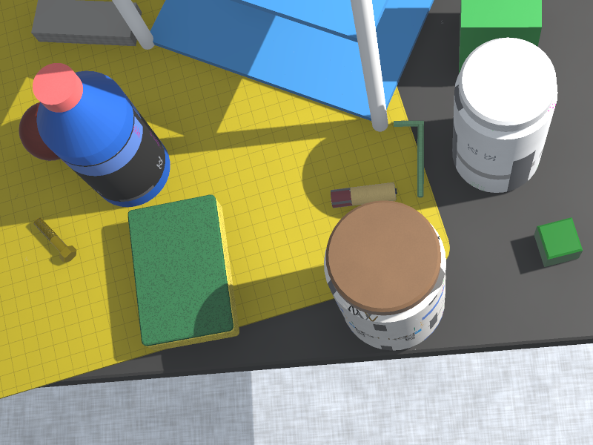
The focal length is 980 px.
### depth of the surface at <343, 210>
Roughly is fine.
Seen from the camera, the surface at <343, 210> lies at a depth of 770 mm.

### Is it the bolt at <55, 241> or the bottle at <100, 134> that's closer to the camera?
Between the bolt at <55, 241> and the bottle at <100, 134>, the one more in the foreground is the bottle.

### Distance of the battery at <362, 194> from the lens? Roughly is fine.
Looking through the camera, the battery at <362, 194> is about 756 mm away.

